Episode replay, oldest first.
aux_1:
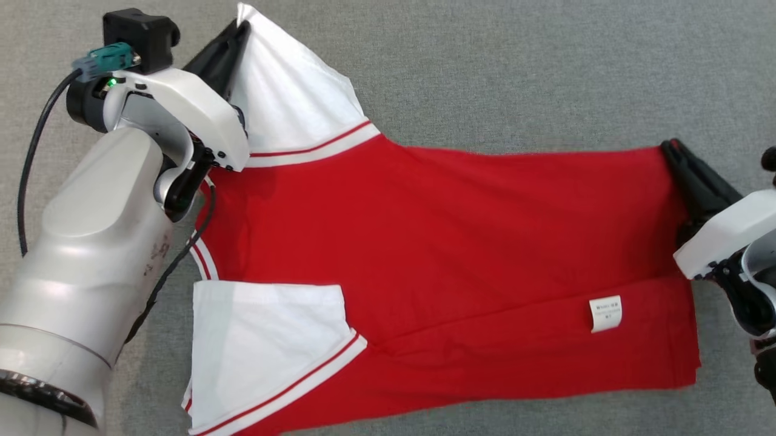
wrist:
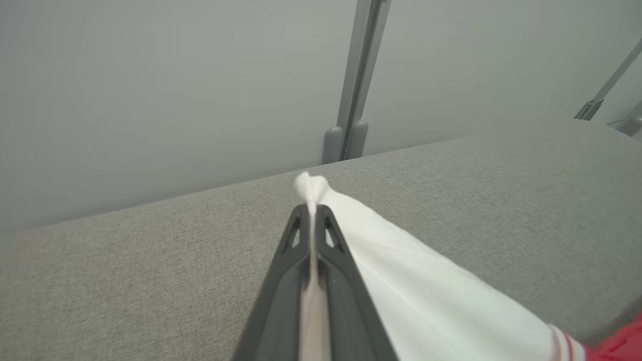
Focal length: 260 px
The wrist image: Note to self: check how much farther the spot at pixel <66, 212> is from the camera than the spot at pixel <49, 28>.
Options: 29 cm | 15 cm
15 cm
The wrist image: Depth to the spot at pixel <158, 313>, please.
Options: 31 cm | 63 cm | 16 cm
16 cm
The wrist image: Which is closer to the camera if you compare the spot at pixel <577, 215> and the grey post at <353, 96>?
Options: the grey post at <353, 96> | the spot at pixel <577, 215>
the spot at pixel <577, 215>
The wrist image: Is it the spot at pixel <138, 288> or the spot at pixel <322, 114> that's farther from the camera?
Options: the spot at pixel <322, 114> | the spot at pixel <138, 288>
the spot at pixel <322, 114>
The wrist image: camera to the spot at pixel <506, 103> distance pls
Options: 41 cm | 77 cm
77 cm
